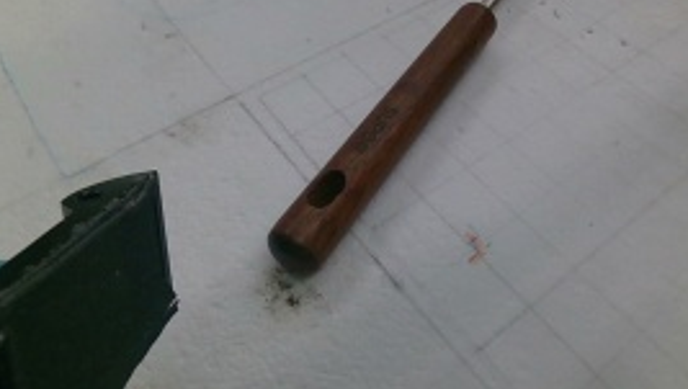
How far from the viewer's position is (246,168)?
0.627 ft

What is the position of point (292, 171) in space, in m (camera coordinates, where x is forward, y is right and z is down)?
(0.189, -0.017, -0.008)

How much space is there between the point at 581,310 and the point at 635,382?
0.88 inches

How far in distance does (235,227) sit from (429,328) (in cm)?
6.7

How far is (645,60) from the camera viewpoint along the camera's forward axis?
0.215 meters

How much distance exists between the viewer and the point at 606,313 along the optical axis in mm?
156

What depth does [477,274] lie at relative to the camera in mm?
164

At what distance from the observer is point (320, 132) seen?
0.653 feet

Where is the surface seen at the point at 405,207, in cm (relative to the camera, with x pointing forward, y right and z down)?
(17.9, 2.0, 0.4)

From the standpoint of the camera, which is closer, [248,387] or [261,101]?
[248,387]

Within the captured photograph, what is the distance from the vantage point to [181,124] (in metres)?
0.204

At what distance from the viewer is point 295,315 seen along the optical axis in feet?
0.525

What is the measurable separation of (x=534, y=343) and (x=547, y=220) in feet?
0.135

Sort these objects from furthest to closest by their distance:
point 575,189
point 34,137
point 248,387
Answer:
point 34,137
point 575,189
point 248,387

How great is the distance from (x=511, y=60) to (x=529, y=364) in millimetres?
122

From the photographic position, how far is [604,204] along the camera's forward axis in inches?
6.94

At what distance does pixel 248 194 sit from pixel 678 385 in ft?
0.444

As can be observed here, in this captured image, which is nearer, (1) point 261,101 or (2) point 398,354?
(2) point 398,354

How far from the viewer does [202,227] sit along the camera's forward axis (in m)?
0.178

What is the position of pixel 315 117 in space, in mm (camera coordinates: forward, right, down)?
(204, -10, -28)

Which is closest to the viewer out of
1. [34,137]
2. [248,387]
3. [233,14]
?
[248,387]

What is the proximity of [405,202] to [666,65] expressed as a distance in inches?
4.94

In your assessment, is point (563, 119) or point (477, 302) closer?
point (477, 302)
